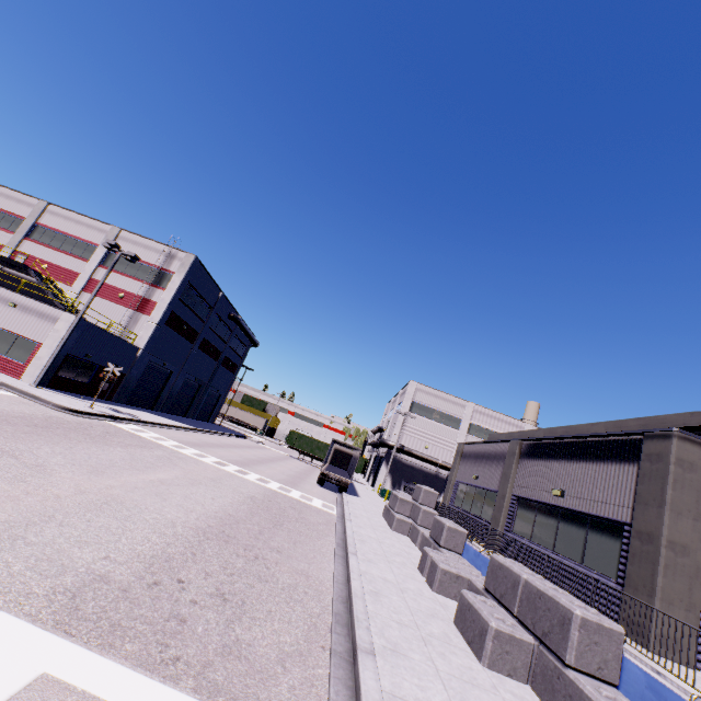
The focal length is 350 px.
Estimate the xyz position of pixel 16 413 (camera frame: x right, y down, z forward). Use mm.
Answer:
(-13590, 2566, 14281)

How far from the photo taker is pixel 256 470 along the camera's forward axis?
2445 cm

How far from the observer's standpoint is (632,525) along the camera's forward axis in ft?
29.9

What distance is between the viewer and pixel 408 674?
19.3 feet

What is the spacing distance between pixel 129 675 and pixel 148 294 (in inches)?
1330

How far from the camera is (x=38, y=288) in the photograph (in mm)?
32219

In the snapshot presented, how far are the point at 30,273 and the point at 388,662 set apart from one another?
38.3 m

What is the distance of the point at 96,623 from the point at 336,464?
4042cm

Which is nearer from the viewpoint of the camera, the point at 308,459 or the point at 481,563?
the point at 481,563

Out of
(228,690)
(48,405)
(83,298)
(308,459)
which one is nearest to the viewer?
(228,690)

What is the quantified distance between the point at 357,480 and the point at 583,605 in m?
47.7

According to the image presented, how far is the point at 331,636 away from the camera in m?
6.59

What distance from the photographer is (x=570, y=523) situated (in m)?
11.8

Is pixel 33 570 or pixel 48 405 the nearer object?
pixel 33 570

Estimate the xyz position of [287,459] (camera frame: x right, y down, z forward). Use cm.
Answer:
(-792, 1370, 4406)

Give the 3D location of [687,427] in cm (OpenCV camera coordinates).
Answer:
(1638, 376, 1705)

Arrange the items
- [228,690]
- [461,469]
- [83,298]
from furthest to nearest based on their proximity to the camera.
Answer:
[83,298], [461,469], [228,690]

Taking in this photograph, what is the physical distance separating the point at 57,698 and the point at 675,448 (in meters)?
12.3

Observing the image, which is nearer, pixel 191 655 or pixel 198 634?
pixel 191 655

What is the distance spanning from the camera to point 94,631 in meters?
4.57

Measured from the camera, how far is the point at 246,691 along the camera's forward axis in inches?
179

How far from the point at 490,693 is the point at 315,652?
10.7 feet

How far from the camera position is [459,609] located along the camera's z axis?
9.00m
